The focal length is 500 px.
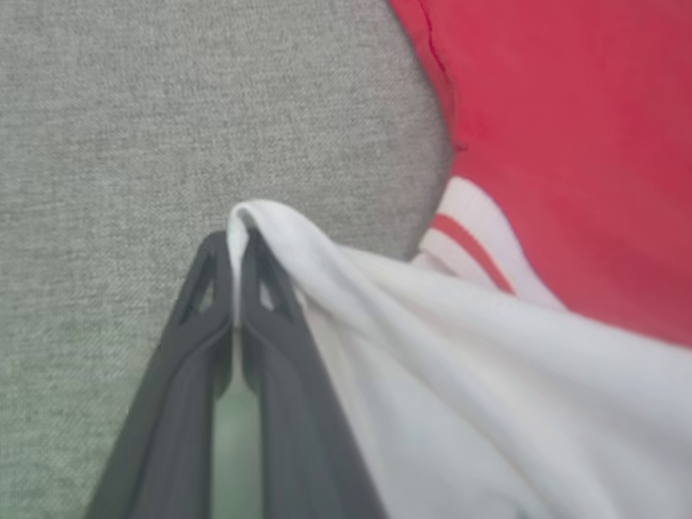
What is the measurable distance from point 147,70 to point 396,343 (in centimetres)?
9.5

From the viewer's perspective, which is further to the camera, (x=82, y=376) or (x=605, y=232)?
(x=605, y=232)

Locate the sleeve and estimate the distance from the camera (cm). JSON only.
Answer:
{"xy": [521, 390], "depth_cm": 10.3}

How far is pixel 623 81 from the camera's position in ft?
0.475

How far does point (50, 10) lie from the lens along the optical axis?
12.8 cm

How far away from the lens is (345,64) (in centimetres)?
13.6

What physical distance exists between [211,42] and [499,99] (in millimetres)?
80

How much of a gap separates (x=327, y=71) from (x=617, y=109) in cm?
7.7

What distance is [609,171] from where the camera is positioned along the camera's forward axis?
0.428 ft

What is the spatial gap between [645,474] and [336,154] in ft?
0.291

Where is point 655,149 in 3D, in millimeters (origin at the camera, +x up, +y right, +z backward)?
(28, 77, -136)

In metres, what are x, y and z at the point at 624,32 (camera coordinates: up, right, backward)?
(0.067, 0.082, -0.153)

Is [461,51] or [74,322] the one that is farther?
[461,51]

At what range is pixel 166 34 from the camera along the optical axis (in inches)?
5.16

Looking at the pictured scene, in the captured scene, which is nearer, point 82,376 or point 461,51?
point 82,376

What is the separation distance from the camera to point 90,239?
0.339ft

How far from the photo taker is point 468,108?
5.20 inches

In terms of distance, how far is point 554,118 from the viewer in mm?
135
